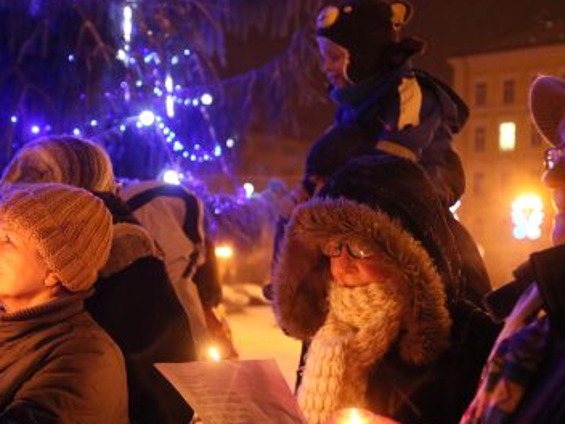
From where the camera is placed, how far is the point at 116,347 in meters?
2.57

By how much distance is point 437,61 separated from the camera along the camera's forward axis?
150ft

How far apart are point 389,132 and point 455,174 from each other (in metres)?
0.71

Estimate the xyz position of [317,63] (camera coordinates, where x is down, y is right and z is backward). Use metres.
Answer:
(-2.15, 0.51, -10.21)

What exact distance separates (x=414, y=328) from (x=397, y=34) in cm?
266

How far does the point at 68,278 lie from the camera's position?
2.56m

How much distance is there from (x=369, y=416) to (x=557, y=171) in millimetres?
914

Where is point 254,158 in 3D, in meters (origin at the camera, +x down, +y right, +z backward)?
(-5.51, -2.86, -72.38)

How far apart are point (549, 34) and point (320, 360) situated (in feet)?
153

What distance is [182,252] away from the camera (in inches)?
182

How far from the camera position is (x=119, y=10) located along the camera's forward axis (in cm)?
781

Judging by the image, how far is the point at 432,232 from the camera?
2.69 metres

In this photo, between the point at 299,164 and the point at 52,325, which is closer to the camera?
the point at 52,325

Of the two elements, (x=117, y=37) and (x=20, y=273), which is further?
(x=117, y=37)

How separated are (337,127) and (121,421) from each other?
2665mm

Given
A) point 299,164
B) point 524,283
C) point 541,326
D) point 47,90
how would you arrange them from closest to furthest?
point 541,326
point 524,283
point 47,90
point 299,164

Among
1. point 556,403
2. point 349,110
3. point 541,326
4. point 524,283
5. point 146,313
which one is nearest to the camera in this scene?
point 556,403

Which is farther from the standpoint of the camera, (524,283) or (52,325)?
(52,325)

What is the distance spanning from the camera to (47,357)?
2.39m

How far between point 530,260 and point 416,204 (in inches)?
38.7

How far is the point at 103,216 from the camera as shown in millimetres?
2724

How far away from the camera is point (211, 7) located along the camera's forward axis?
30.7 feet

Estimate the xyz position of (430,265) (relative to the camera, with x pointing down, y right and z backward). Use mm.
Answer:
(203, 561, -2604)
